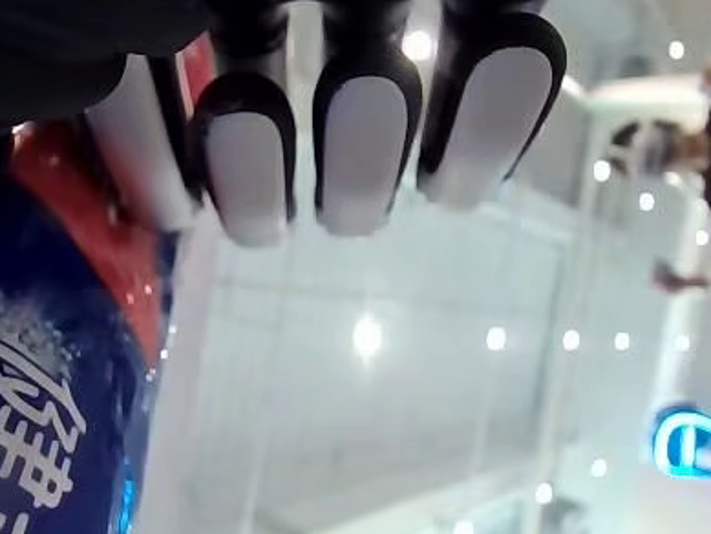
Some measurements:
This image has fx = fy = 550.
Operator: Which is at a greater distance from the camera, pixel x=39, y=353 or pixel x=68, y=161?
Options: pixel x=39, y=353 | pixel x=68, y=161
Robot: pixel x=68, y=161
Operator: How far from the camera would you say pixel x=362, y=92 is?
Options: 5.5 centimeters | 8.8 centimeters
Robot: 8.8 centimeters
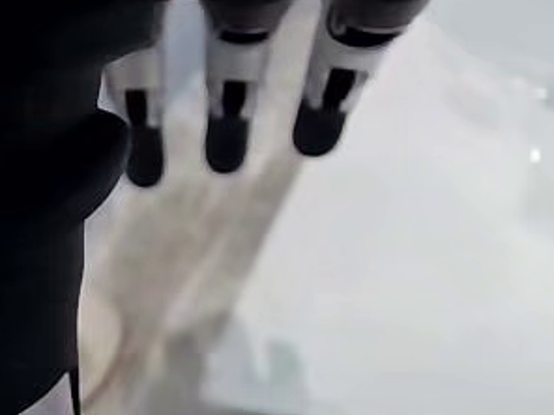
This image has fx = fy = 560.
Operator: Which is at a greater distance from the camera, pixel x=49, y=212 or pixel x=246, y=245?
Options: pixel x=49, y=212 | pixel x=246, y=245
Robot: pixel x=246, y=245
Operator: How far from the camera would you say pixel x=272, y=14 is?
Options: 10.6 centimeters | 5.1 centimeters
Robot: 10.6 centimeters
